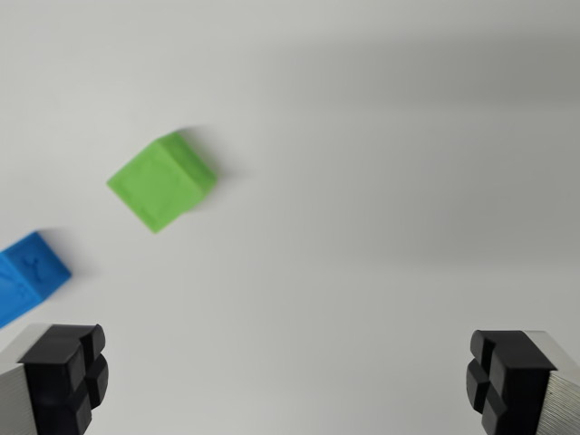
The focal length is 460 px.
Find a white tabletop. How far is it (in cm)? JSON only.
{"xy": [381, 181], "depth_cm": 40.2}
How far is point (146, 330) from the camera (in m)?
0.45
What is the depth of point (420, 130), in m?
0.39
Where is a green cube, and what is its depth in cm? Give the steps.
Position in the image: (160, 181)
Opposite edges: (131, 210), (201, 151)
Size in pixels = sqrt((201 - 131)**2 + (210 - 151)**2) = 92 px
Physical size ~ 7.8 cm
Distance = focal length * physical size / size in pixels = 460 * 7.8 / 92 = 39.0 cm
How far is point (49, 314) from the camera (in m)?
0.45
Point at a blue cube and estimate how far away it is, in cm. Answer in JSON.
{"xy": [29, 275], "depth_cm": 38.7}
